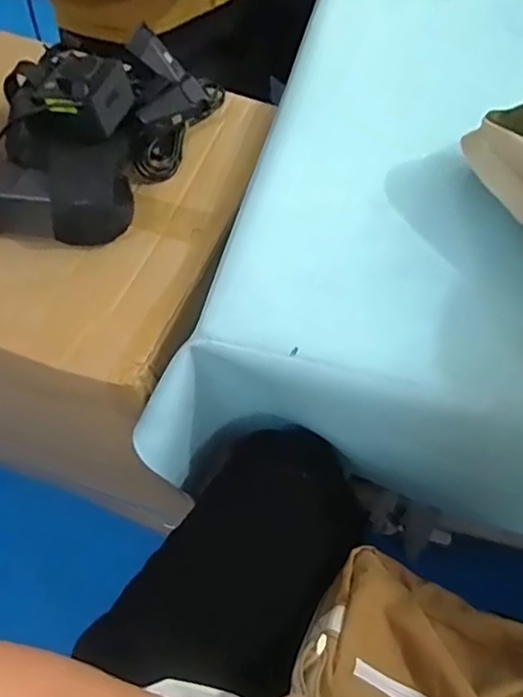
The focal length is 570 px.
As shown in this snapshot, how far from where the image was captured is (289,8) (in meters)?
1.069

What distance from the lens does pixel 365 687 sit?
461 mm

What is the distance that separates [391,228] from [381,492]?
61.8 cm

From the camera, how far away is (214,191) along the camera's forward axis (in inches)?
25.86

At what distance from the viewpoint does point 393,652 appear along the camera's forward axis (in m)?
0.493

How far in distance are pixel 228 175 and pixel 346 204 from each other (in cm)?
16.4

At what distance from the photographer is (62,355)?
1.797 feet

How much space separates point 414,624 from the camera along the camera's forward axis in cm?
50.5

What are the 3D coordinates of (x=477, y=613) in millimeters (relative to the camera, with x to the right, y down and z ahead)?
(225, 276, 555)

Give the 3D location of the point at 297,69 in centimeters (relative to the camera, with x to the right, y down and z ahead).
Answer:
(4.2, -30.4, 67.7)

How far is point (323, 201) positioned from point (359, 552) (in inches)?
13.72

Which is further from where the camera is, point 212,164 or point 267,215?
point 212,164

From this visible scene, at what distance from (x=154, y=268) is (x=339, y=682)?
0.430 metres

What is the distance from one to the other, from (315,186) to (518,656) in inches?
19.67

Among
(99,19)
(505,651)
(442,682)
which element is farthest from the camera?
(99,19)

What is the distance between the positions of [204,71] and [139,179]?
0.406m

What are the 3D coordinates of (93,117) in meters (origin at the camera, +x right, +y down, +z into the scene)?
(-0.168, -0.228, 0.618)

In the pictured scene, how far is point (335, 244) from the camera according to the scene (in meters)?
0.542

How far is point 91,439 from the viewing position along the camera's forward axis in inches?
33.93

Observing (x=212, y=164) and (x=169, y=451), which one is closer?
(x=169, y=451)

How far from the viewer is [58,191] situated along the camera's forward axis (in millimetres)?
576

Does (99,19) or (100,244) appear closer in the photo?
(100,244)

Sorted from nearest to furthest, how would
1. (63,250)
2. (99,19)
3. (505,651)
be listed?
(505,651) < (63,250) < (99,19)
